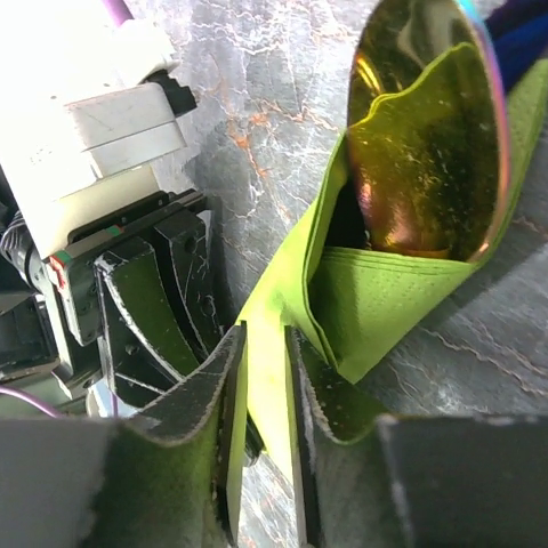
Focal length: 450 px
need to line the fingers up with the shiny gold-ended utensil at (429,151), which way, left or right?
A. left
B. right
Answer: B.
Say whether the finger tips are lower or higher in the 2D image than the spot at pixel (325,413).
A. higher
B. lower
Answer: A.
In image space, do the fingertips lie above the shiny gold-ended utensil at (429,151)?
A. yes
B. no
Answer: B.
